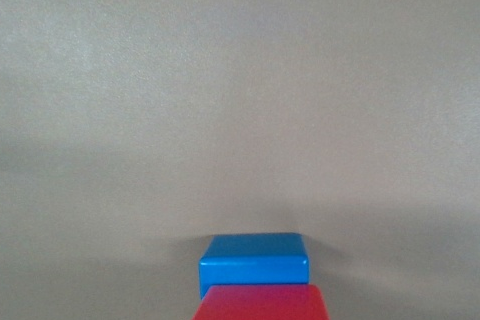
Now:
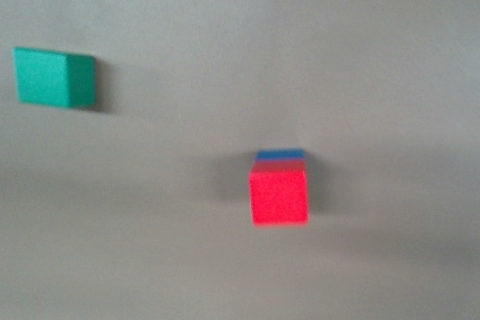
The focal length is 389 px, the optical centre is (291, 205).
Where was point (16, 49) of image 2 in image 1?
out of view
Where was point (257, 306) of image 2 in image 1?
out of view
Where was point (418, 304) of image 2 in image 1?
out of view
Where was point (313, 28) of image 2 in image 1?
[325, 6]
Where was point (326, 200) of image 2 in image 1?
out of view
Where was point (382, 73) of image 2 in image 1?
[450, 96]
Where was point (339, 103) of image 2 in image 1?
[370, 148]
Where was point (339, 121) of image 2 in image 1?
[369, 181]
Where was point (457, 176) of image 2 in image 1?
out of view
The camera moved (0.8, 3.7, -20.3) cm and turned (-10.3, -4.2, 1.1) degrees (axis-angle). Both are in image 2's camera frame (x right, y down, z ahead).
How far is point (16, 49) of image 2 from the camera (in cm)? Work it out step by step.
In image 1: out of view, so can't triangulate
Depth ≈ 34.1 cm
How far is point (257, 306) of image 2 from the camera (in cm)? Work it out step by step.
In image 1: out of view, so can't triangulate
Depth ≈ 48.1 cm
